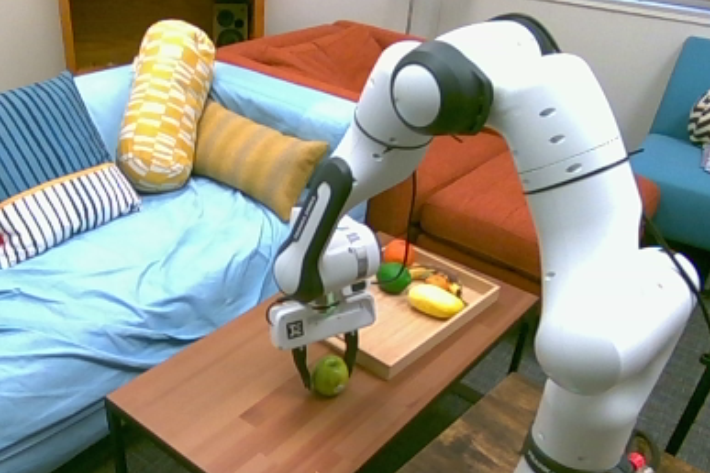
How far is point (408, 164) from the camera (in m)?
0.988
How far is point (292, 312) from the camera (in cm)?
126.8
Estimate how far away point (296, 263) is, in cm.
110.4
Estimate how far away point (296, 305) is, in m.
1.279
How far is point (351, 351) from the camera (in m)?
1.348
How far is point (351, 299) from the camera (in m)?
1.289
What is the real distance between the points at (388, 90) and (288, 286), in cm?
33.4
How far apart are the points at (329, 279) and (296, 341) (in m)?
0.205
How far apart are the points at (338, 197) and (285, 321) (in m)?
0.317
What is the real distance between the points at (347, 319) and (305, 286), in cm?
23.0
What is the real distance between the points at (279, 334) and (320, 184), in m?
0.328
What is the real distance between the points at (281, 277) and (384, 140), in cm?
27.5
